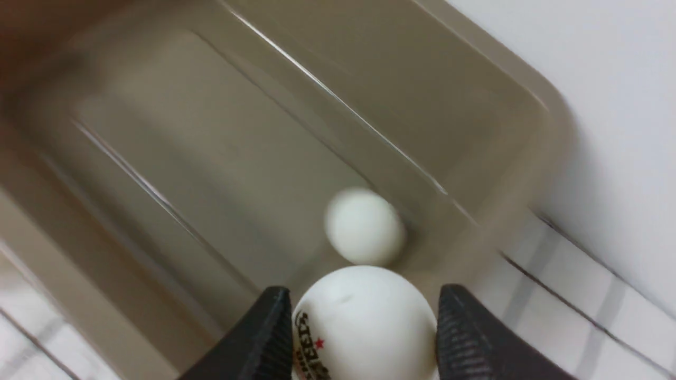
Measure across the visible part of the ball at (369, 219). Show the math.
Physical span ≈ 3.9 cm
Edges: (342, 255), (385, 200)
Span in the image = √((385 - 342)² + (255 - 200)²) = 70 px
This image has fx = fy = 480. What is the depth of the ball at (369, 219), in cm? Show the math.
Distance = focal length × physical span / span in the image = 480 × 3.9 / 70 = 26.7 cm
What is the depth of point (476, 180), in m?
0.292
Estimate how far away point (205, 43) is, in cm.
32.7
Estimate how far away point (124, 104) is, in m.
0.297
